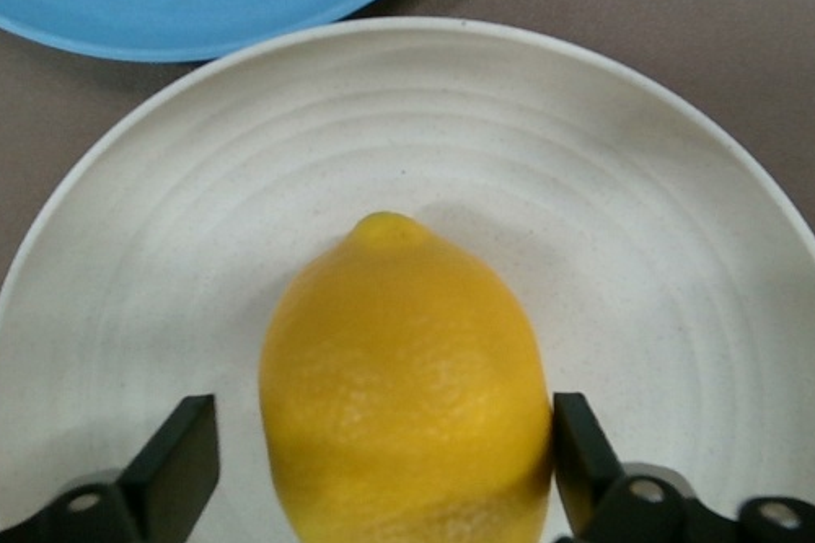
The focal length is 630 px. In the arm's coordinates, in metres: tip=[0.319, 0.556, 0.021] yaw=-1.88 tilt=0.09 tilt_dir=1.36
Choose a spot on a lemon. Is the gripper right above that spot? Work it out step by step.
Lemon: at (403, 392)
Going straight down, the gripper lands at: (384, 409)
Offset right in the image ≈ 0.010 m
Offset up in the image ≈ 0.025 m
Image right, in the arm's axes = (cos(yaw), sin(yaw)) = (cos(-1.88), sin(-1.88)) = (-0.304, -0.953)
Image up, in the arm's axes = (-sin(yaw), cos(yaw)) = (0.953, -0.304)
Move = offset right × image right + offset up × image up = 0.010 × (-0.304, -0.953) + 0.025 × (0.953, -0.304) = (0.021, -0.017) m
New position = tip + move = (0.319, 0.556) + (0.021, -0.017) = (0.340, 0.539) m
Distance to move = √(0.021² + (-0.017)²) = 0.027 m
Lined up (within 0.02 m)? 0.027 ≥ 0.02, so no
